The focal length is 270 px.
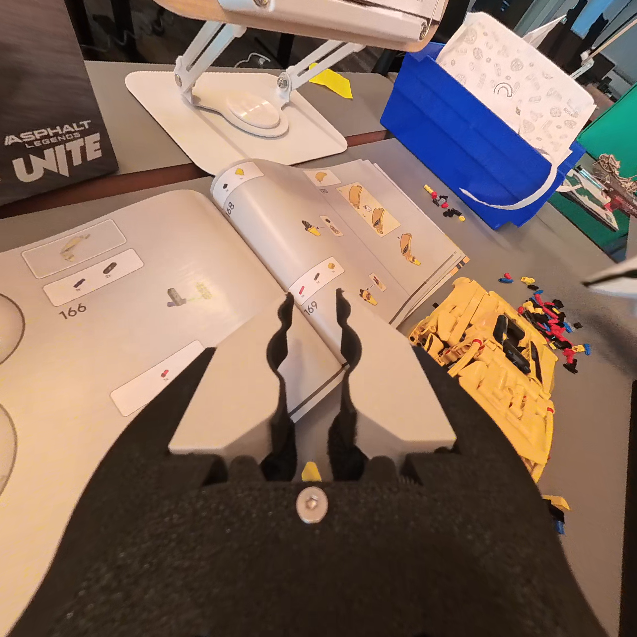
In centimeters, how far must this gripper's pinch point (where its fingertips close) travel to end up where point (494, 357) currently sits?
13.3

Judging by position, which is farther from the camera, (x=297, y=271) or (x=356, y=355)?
(x=297, y=271)

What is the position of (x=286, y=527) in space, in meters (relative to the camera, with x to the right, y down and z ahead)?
(-0.006, 0.037, 0.047)

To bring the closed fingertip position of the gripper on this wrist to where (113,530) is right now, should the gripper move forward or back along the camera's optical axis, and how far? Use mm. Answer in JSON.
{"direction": "back", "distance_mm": 103}

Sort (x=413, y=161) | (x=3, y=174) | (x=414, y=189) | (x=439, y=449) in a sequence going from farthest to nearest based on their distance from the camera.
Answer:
1. (x=413, y=161)
2. (x=414, y=189)
3. (x=3, y=174)
4. (x=439, y=449)

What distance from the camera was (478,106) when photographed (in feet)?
1.150

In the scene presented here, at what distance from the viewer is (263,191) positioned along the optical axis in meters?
0.221

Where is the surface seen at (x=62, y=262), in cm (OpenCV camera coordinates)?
(-16.2, -3.5, 16.9)

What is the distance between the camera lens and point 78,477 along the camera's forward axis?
5.15 inches

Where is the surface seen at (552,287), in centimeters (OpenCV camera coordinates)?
(35.5, -4.7, 40.5)

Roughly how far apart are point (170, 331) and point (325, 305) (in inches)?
4.23

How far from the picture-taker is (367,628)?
0.122 ft

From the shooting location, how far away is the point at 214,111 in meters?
0.301

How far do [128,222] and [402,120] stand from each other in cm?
43.6

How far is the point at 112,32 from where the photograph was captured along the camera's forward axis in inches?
50.14

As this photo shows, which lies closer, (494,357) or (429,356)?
(429,356)

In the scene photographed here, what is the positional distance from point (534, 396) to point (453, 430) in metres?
0.162

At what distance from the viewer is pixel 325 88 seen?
0.438 metres

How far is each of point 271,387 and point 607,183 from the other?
3.981ft

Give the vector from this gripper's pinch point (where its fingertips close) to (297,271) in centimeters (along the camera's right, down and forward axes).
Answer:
(-1.7, -2.2, 5.6)

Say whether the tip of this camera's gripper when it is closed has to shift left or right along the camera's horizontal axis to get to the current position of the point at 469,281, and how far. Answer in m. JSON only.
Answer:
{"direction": "right", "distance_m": 0.146}

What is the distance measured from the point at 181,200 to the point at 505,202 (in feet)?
1.389

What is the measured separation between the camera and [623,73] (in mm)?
4255

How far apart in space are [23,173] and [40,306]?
9.2cm

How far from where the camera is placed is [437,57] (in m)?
0.421

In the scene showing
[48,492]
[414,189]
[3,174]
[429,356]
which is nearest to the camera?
[429,356]
